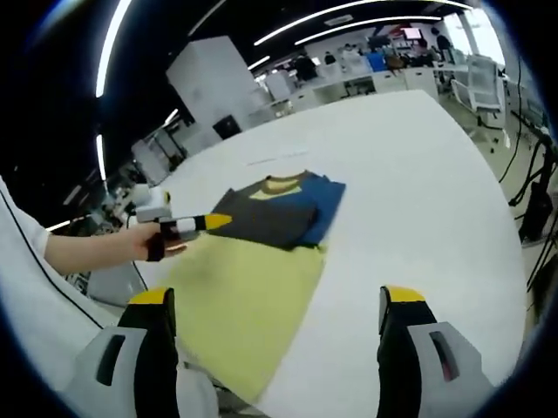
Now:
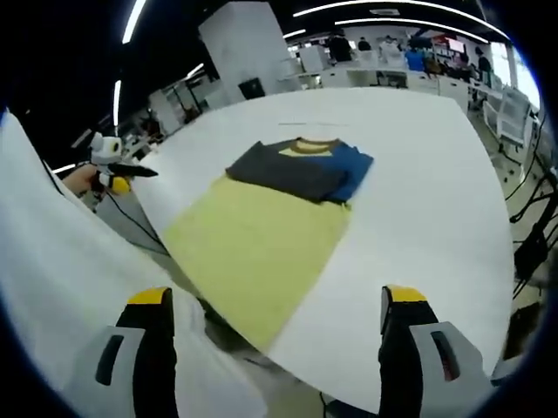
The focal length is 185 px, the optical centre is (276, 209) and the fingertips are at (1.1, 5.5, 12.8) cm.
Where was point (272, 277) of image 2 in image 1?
[253, 335]
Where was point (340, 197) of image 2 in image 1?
[312, 240]
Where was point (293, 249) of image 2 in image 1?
[270, 305]
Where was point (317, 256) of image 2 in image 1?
[296, 306]
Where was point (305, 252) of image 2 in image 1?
[282, 307]
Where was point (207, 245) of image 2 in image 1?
[193, 307]
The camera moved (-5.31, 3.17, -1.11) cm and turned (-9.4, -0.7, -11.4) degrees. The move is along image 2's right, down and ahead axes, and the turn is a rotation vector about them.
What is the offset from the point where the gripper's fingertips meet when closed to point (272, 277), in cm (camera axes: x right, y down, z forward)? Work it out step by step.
Same point in image 1: (253, 335)
Lens distortion: too large to triangulate
Estimated depth ≈ 24.2 cm
Right of the camera ≈ -0.5 cm
Down from the camera ≈ 9.3 cm
Offset = (right, down, depth) - fingertips = (-0.5, 9.3, 24.2) - (1.1, 5.5, 12.8) = (-1.6, 3.8, 11.4) cm
Would closing now pinch that exact spot? no
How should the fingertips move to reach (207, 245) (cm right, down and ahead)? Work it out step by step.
Same point in image 1: (193, 307)
Lens distortion: too large to triangulate
Estimated depth ≈ 32.7 cm
Right of the camera ≈ -12.8 cm
Down from the camera ≈ 6.7 cm
Offset = (right, down, depth) - fingertips = (-12.8, 6.7, 32.7) - (1.1, 5.5, 12.8) = (-13.9, 1.2, 19.9) cm
Would closing now pinch that exact spot? no
